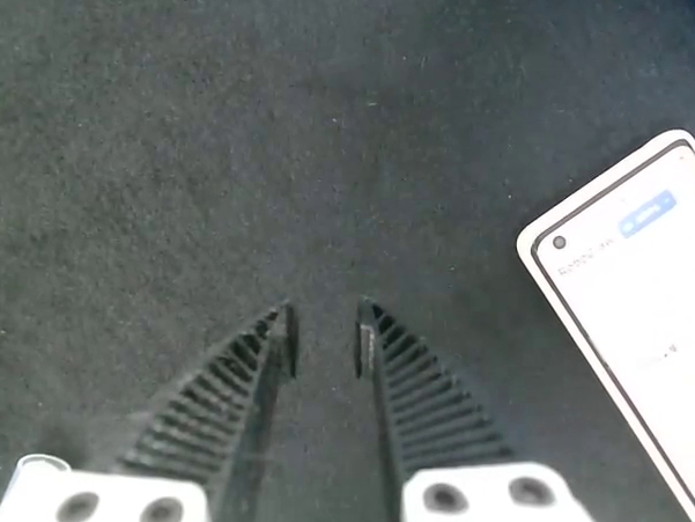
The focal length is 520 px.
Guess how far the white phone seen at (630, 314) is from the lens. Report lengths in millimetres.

Approx. 193 mm.

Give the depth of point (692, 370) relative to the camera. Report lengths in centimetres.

Approx. 19.6 cm.

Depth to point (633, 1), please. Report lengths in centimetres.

Approx. 18.5 cm.

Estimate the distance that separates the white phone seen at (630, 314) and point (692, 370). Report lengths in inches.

Approx. 1.3 in.

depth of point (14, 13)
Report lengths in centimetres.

Approx. 17.3 cm.

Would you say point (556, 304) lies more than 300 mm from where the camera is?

No.

